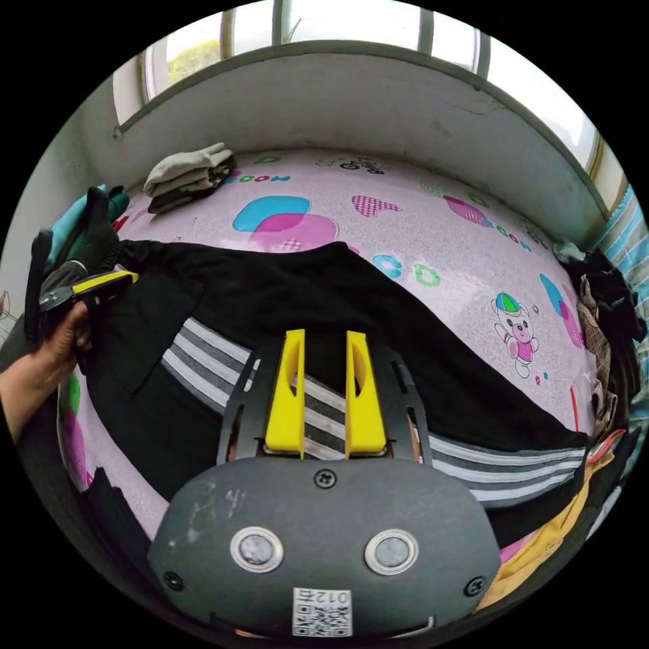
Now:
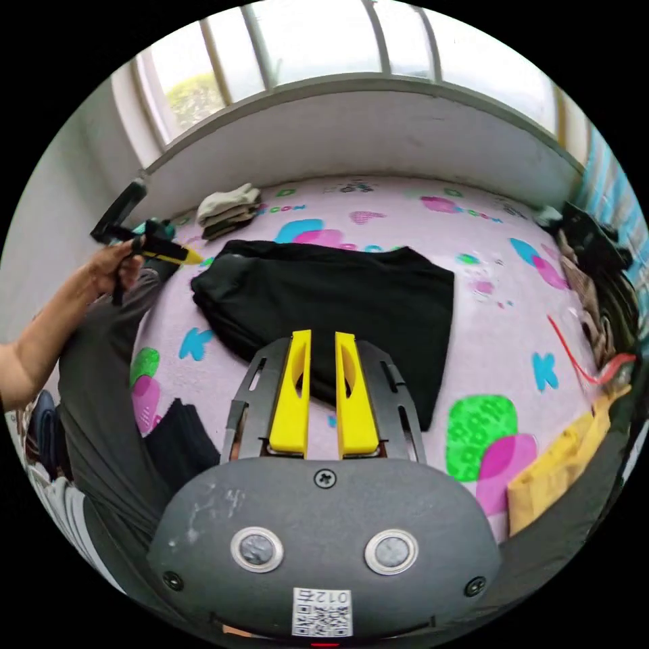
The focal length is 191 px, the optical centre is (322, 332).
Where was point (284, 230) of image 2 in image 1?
[255, 206]
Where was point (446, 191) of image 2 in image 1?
[470, 196]
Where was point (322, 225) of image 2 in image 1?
[308, 207]
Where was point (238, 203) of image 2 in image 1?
[197, 166]
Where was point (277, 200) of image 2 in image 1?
[254, 168]
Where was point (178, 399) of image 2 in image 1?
[99, 462]
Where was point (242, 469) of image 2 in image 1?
on the gripper
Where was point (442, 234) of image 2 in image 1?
[476, 256]
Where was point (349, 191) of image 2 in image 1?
[351, 169]
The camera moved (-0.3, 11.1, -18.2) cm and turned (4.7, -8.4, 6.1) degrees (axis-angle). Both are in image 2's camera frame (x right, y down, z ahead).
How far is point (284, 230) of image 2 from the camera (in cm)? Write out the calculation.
Same point in image 1: (255, 206)
Lens distortion: too large to triangulate
Estimated depth: about 57.3 cm
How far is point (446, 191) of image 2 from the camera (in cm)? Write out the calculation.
Same point in image 1: (470, 196)
Lens distortion: too large to triangulate
Estimated depth: about 60.5 cm
